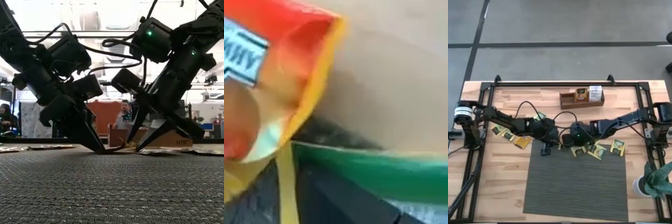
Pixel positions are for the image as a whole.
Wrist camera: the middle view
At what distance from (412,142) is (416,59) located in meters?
0.018

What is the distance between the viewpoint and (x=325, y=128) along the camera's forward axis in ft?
0.366

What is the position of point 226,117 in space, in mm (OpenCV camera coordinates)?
(-29, 1, 113)

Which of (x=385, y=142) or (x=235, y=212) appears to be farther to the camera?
(x=235, y=212)

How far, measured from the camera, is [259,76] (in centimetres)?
10.7

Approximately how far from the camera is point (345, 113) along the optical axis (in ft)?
0.357

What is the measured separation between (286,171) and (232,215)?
25 mm

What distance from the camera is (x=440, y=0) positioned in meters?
0.098

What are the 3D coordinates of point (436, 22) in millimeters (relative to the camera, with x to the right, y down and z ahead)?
(20, -19, 99)

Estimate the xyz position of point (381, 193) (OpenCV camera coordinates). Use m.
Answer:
(0.010, 0.019, 0.107)

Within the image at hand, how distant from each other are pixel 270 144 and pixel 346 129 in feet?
0.063

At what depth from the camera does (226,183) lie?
117 mm

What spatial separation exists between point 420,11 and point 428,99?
0.063 feet

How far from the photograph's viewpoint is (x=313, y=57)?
0.337 feet

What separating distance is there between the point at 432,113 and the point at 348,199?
1.17 inches

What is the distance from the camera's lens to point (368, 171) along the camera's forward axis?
10.7 centimetres

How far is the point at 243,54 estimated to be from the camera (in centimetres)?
10.8

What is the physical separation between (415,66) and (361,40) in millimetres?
13

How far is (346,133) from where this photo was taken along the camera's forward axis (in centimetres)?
11.0
